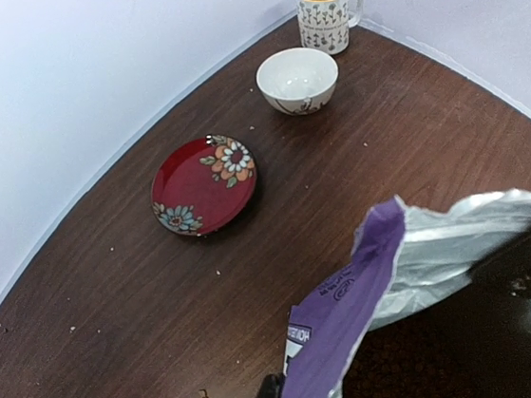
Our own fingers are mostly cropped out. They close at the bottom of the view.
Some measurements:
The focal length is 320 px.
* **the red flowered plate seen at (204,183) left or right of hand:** Left.
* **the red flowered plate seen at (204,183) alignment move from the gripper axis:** 114 mm to the left; 43 mm down.
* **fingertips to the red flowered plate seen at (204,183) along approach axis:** 360 mm.
